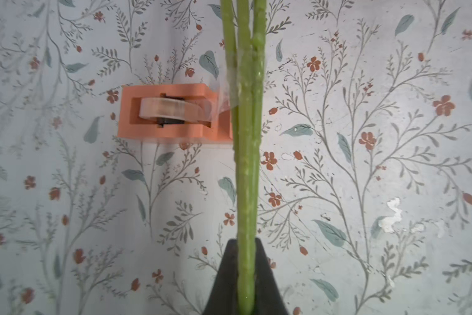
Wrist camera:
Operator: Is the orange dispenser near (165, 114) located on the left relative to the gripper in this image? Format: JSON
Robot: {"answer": true}
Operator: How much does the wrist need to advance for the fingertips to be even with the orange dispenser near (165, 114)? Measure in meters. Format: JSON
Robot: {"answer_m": 0.084}
